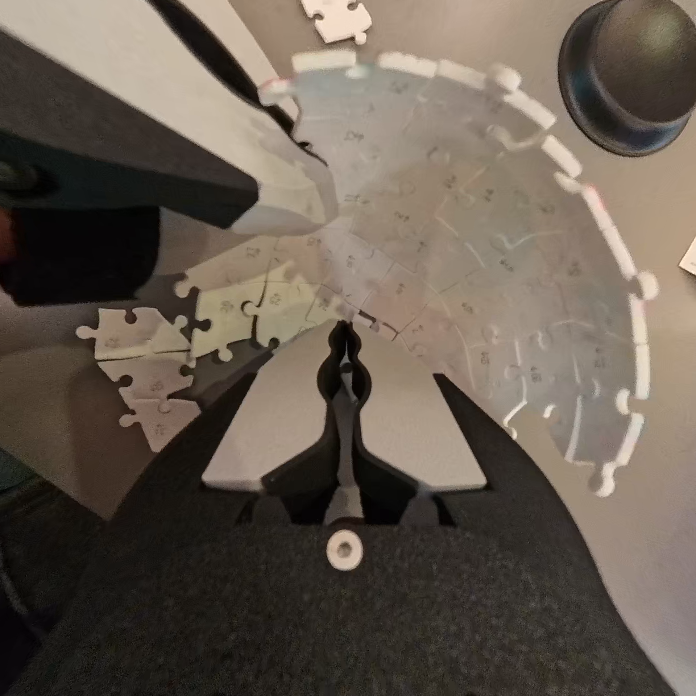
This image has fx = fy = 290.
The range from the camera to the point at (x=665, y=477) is 17.5 centimeters.
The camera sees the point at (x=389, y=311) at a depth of 14.5 centimeters.
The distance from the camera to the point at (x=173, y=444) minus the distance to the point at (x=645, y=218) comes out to -10.5 centimeters.
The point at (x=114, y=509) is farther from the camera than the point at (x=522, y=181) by 6.5 centimeters.
